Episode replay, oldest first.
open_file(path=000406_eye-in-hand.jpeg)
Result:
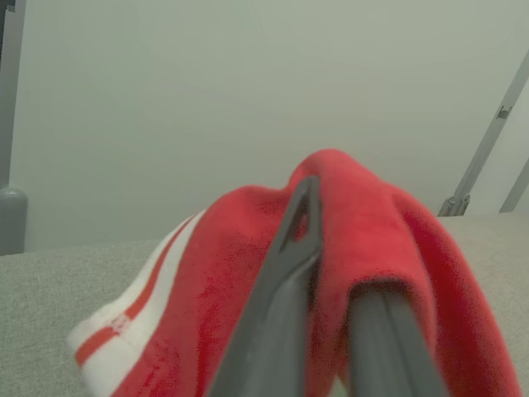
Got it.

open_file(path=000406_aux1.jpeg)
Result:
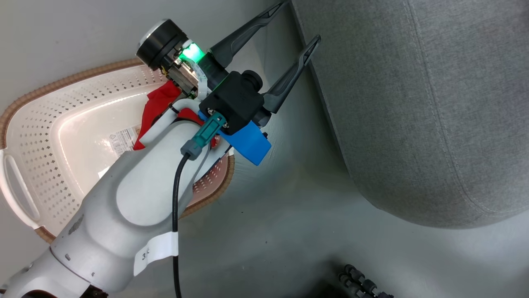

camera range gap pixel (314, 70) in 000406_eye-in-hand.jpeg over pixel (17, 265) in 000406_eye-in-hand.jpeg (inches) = 14.2
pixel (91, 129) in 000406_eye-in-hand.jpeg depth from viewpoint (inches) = 22.9
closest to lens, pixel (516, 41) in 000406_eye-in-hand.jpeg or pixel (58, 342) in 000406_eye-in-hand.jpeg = pixel (58, 342) in 000406_eye-in-hand.jpeg
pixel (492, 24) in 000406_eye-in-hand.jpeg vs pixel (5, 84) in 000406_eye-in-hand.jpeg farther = pixel (492, 24) in 000406_eye-in-hand.jpeg
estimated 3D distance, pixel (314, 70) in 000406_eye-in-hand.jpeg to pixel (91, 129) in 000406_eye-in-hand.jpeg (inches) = 13.9
